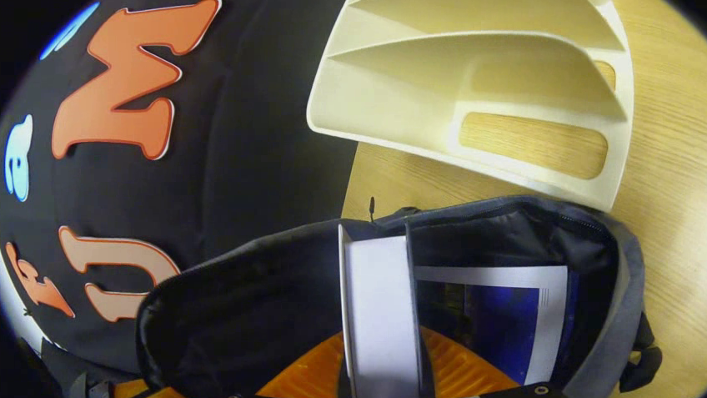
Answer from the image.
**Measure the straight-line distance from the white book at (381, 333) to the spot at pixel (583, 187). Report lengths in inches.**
8 inches

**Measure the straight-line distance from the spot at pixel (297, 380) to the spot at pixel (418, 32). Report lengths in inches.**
14 inches

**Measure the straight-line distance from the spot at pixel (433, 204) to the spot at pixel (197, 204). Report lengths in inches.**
18 inches

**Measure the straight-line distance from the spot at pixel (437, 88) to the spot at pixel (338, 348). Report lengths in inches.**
12 inches

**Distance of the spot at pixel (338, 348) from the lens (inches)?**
4 inches

